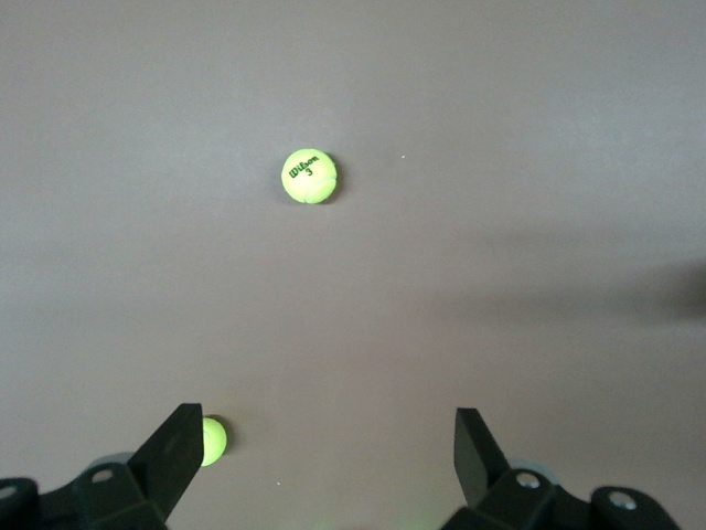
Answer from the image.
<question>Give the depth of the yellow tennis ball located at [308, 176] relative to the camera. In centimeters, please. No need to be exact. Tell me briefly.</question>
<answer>The camera is 52 cm from the yellow tennis ball located at [308, 176].</answer>
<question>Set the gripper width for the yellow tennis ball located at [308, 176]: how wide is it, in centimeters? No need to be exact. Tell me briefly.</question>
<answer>roughly 7 cm</answer>
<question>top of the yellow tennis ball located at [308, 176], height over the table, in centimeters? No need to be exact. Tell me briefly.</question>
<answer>Its top is 6 cm up.</answer>
